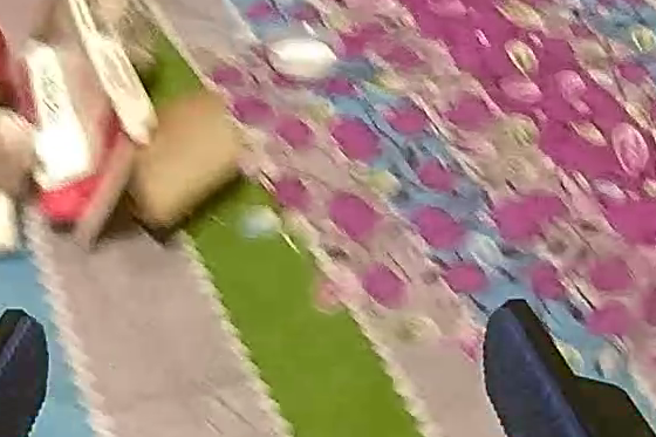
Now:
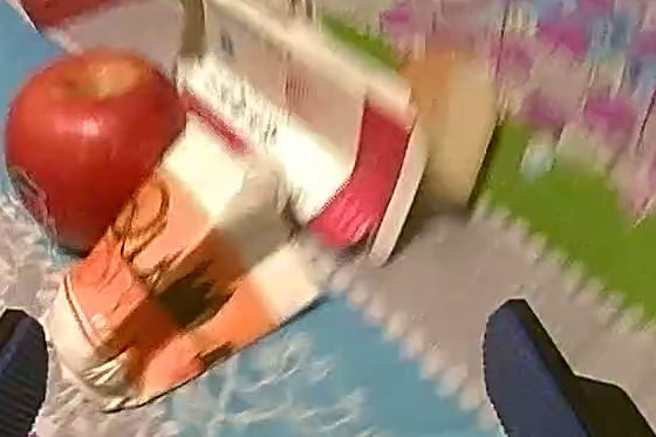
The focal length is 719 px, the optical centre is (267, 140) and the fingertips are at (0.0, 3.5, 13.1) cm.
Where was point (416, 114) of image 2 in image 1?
[155, 140]
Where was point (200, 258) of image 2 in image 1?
out of view
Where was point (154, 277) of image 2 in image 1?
out of view
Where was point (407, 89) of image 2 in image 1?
[153, 116]
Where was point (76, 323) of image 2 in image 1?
out of view
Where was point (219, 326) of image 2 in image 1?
out of view
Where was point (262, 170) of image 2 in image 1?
[19, 131]
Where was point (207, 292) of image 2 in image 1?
out of view
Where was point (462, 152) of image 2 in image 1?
[173, 183]
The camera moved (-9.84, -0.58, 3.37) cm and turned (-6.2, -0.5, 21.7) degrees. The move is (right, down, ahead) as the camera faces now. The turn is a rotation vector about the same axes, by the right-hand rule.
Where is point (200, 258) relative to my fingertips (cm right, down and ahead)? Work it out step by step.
Match in image 1: out of view, so can't triangulate
Estimated depth ≈ 22.1 cm
Right of the camera = (x - centre x) · depth / focal length = (200 - 267) · 22.1 / 719 = -2.1 cm
Down from the camera = (y - centre y) · depth / focal length = (258 - 140) · 22.1 / 719 = 3.6 cm
From the fingertips = (right, down, depth) - fingertips = (-2.1, 3.6, 22.1) - (0.0, 3.5, 13.1) = (-2.1, 0.1, 9.0) cm
Between the fingers? no
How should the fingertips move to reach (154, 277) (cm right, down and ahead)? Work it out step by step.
Match in image 1: out of view, so can't triangulate
Estimated depth ≈ 21.8 cm
Right of the camera = (x - centre x) · depth / focal length = (154 - 267) · 21.8 / 719 = -3.4 cm
Down from the camera = (y - centre y) · depth / focal length = (277 - 140) · 21.8 / 719 = 4.2 cm
From the fingertips = (right, down, depth) - fingertips = (-3.4, 4.2, 21.8) - (0.0, 3.5, 13.1) = (-3.4, 0.7, 8.7) cm
Between the fingers? no
